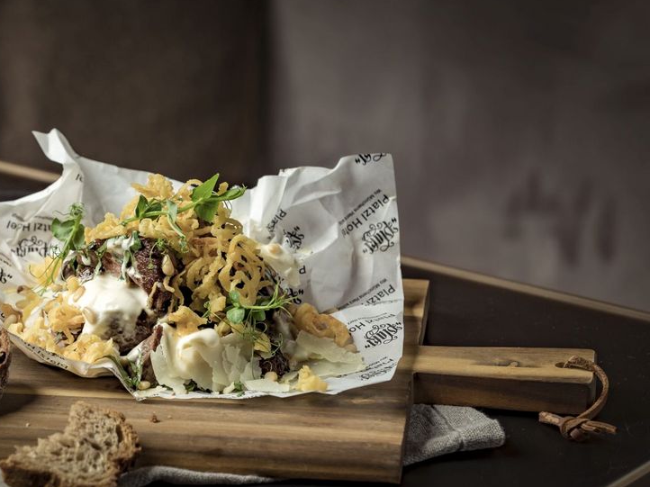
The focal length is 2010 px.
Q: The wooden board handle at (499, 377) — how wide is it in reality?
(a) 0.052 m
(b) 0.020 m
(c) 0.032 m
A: c
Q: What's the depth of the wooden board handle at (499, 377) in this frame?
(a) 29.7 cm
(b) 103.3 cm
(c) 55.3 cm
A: b
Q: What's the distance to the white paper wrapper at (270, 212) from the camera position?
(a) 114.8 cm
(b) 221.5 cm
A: a
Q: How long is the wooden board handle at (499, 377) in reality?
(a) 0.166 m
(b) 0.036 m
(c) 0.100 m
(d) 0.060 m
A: c
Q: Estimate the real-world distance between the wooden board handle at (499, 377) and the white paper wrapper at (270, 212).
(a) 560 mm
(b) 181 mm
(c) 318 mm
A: b
